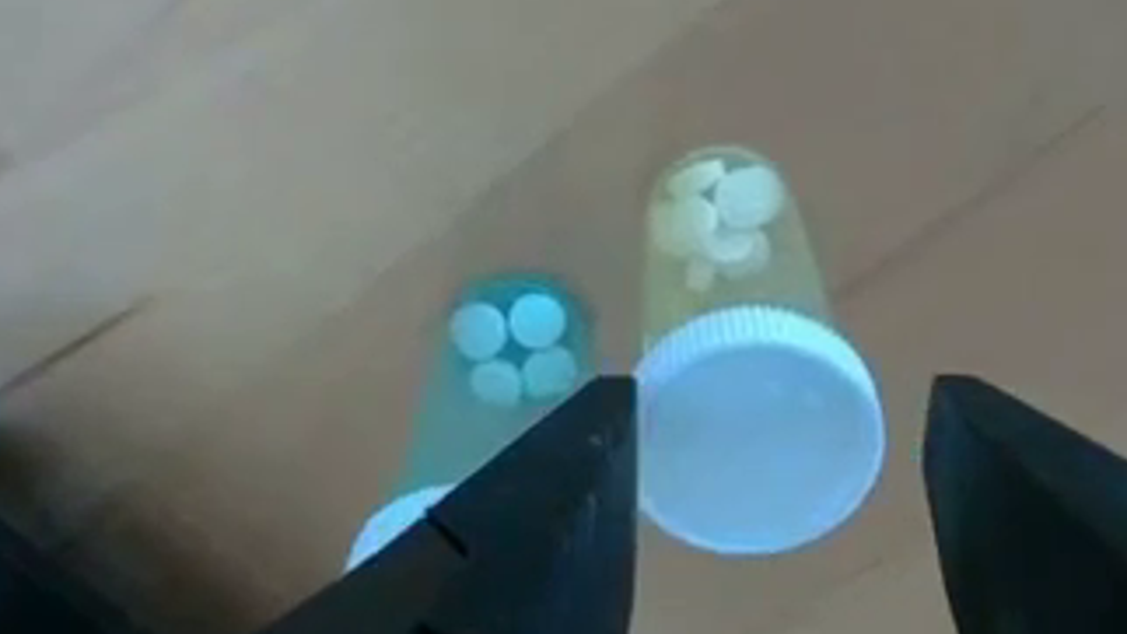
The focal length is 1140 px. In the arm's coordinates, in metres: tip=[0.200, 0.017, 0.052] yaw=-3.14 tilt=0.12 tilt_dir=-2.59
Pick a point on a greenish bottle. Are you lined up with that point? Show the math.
Greenish bottle: pixel (743, 359)
Going straight down, the gripper lands at: (772, 439)
Offset right in the picture: about -0.003 m
Offset up in the picture: about 0.009 m
Picture right, in the arm's axes = (cos(yaw), sin(yaw)) = (cos(-3.14), sin(-3.14)) = (-1.000, -0.002)
Picture up, in the arm's axes = (-sin(yaw), cos(yaw)) = (0.002, -1.000)
Move = offset right * picture right + offset up * picture up = -0.003 * (-1.000, -0.002) + 0.009 * (0.002, -1.000) = (0.003, -0.009) m
Goal = tip + move = (0.200, 0.017) + (0.003, -0.009) = (0.203, 0.008) m
Length of the move = sqrt(0.003^2 + (-0.009)^2) = 0.009 m
Lined up (within 0.02 m)? 0.009 < 0.02, so yes
